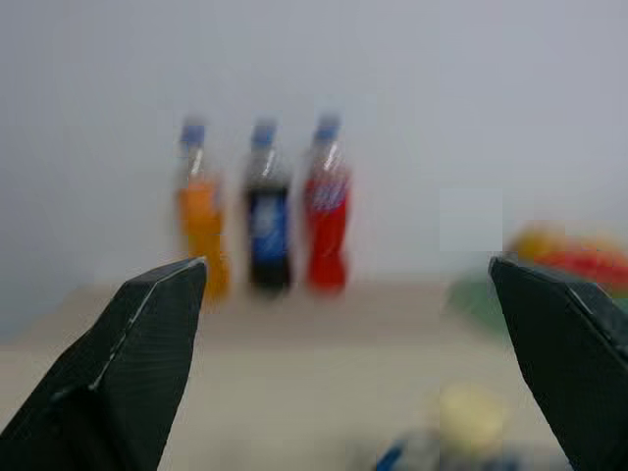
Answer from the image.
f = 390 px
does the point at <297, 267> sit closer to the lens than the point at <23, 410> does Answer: No.
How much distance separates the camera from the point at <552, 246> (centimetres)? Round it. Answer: 56 centimeters.
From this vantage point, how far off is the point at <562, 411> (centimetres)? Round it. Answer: 7 centimeters.
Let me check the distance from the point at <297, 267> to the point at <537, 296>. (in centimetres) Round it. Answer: 54 centimeters.
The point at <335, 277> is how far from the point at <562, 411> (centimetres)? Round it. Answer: 51 centimeters.
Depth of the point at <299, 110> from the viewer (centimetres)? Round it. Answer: 54 centimeters.
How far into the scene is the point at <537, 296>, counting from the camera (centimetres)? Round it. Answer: 8 centimeters.
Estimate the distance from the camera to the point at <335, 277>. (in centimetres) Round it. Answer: 58 centimeters.
